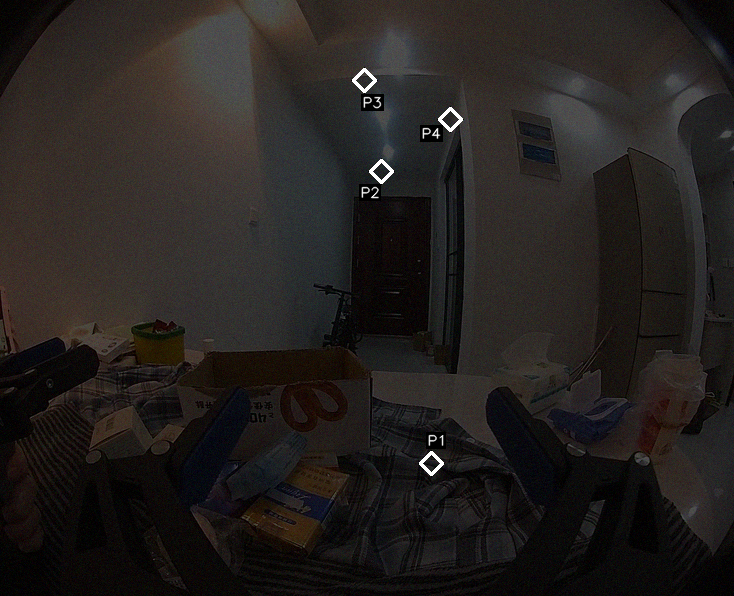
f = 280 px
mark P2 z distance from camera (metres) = 3.8
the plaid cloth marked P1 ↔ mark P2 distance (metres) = 4.1
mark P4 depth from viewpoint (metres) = 2.1
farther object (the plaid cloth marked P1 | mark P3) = mark P3
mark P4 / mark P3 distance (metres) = 0.9
